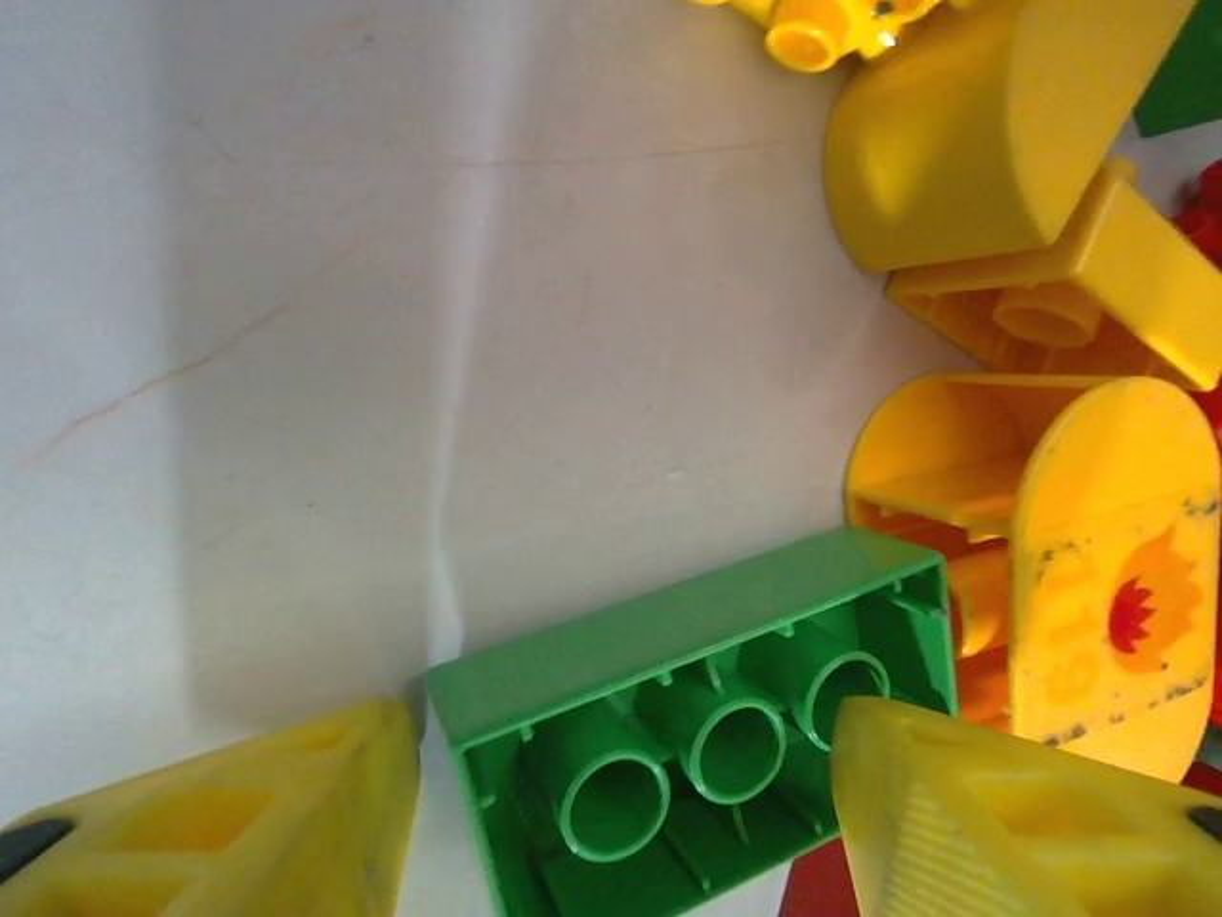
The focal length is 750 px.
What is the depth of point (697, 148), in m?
0.099
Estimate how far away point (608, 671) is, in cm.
8.8
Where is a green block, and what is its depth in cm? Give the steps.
Location: (638, 744)
Edge pixels: (670, 587), (766, 868)
Size in the image = √((766 − 670)² + (868 − 587)²) = 297 px
Actual size ≈ 3.8 cm
Distance = focal length × actual size ÷ size in the image = 750 × 3.8 ÷ 297 = 9.6 cm
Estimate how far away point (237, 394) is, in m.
0.083
